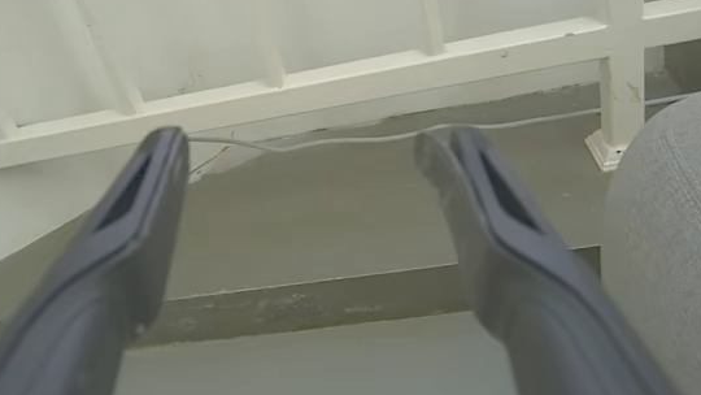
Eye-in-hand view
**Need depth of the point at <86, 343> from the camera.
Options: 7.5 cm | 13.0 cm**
7.5 cm

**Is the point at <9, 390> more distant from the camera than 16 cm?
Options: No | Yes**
No

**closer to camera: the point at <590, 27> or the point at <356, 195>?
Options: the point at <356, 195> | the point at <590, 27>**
the point at <590, 27>

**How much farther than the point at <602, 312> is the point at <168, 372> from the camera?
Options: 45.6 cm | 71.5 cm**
71.5 cm

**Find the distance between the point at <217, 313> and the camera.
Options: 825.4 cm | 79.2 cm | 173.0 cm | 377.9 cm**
79.2 cm

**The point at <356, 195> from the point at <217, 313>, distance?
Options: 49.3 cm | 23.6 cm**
23.6 cm

